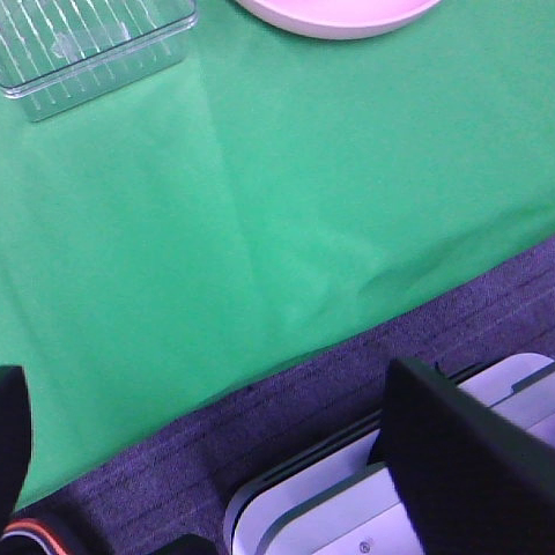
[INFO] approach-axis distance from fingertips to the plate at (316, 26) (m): 0.319
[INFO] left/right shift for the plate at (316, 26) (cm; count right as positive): 8.1
